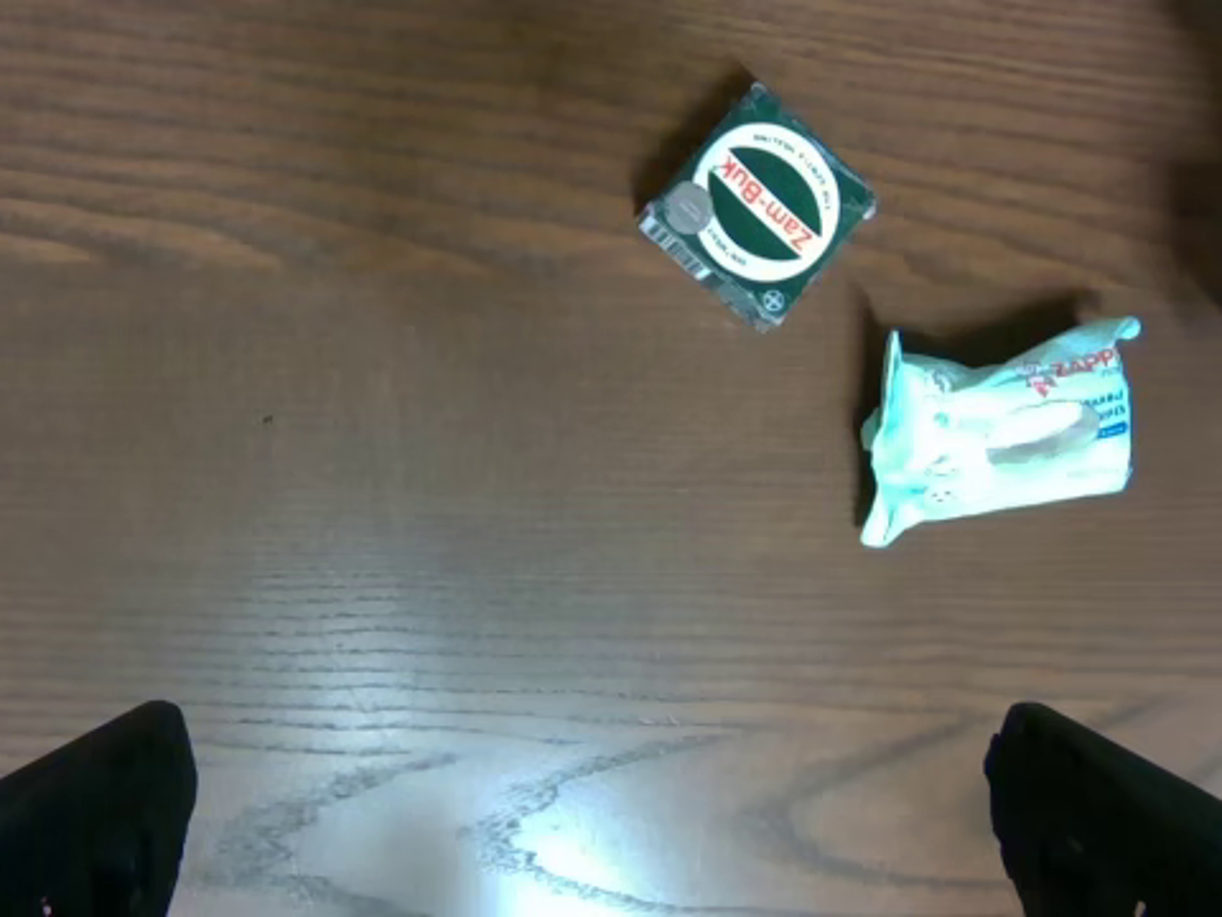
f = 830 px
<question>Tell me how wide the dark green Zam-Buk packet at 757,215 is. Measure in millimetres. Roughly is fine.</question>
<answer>62 mm.</answer>
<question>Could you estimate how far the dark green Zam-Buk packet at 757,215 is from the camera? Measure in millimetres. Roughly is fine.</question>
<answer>297 mm.</answer>
